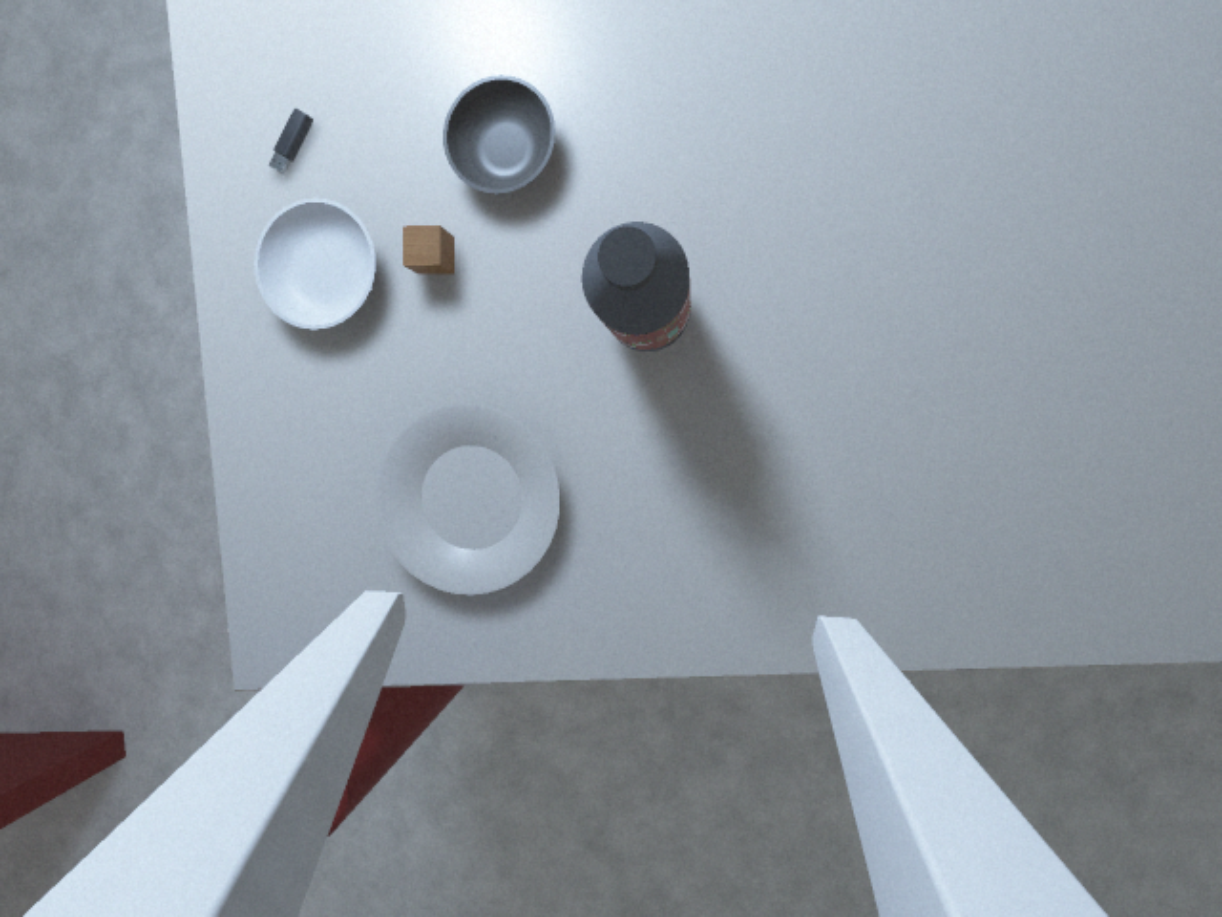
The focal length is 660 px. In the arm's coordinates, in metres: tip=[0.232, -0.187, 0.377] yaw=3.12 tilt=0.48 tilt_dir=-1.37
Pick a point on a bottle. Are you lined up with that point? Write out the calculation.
Bottle: pixel (638, 287)
Going straight down, the gripper lands at: (677, 466)
Error right in the image ≈ -0.022 m
Error up in the image ≈ 0.102 m
Image right, in the arm's axes = (cos(yaw), sin(yaw)) = (cos(3.12), sin(3.12)) = (-1.000, 0.022)
Image up, in the arm's axes = (-sin(yaw), cos(yaw)) = (-0.022, -1.000)
Move = error right · image right + error up · image up = -0.022 · (-1.000, 0.022) + 0.102 · (-0.022, -1.000) = (0.020, -0.102) m
New position = tip + move = (0.232, -0.187) + (0.020, -0.102) = (0.252, -0.289) m
Length of the move = √(0.020² + (-0.102)²) = 0.104 m
Lined up (within 0.02 m)? 0.104 ≥ 0.02, so no
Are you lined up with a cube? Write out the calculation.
Cube: pixel (428, 249)
Going straight down, the gripper lands at: (677, 466)
Error right in the image ≈ -0.187 m
Error up in the image ≈ 0.147 m
Image right, in the arm's axes = (cos(yaw), sin(yaw)) = (cos(3.12), sin(3.12)) = (-1.000, 0.022)
Image up, in the arm's axes = (-sin(yaw), cos(yaw)) = (-0.022, -1.000)
Move = error right · image right + error up · image up = -0.187 · (-1.000, 0.022) + 0.147 · (-0.022, -1.000) = (0.184, -0.151) m
New position = tip + move = (0.232, -0.187) + (0.184, -0.151) = (0.416, -0.338) m
Length of the move = √(0.184² + (-0.151)²) = 0.238 m
Lined up (within 0.02 m)? 0.238 ≥ 0.02, so no
